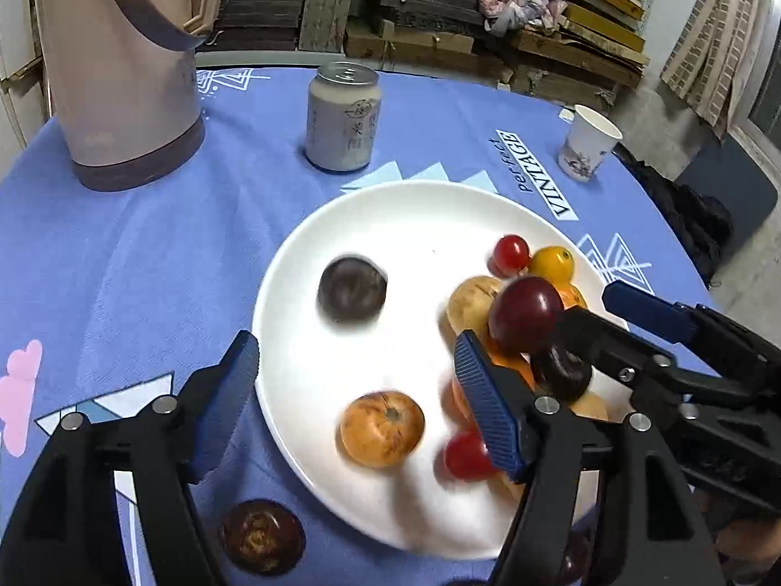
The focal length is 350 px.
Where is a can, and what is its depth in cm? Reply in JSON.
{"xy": [345, 92], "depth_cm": 26.2}
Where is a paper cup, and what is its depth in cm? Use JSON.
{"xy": [592, 135], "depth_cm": 33.7}
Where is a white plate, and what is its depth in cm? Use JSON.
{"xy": [433, 235], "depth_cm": 26.4}
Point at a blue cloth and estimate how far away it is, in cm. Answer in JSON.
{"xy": [78, 296], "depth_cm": 19.3}
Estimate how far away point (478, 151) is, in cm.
38.3
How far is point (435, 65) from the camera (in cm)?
115.0
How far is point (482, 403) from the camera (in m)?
0.089
